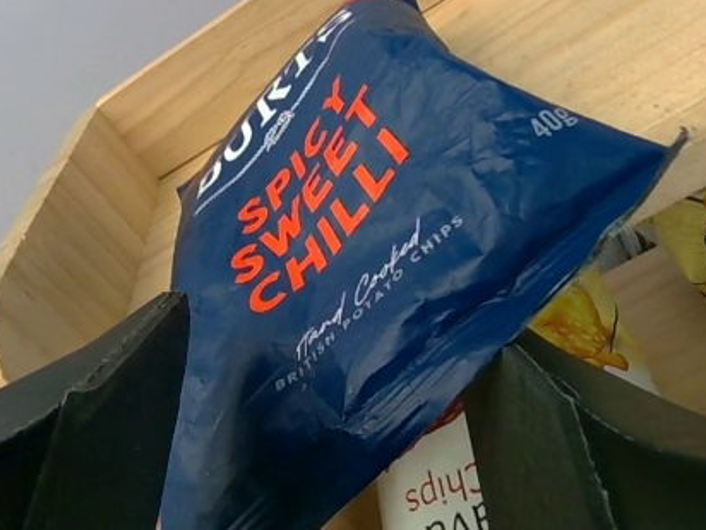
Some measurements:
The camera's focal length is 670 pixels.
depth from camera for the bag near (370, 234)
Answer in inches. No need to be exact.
5 inches
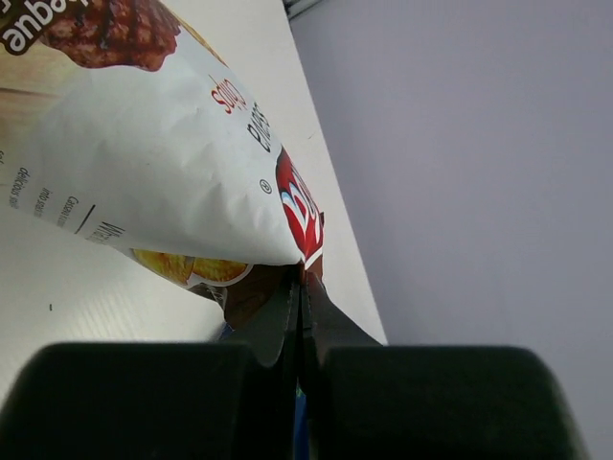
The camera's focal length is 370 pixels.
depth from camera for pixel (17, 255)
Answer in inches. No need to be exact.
8 inches
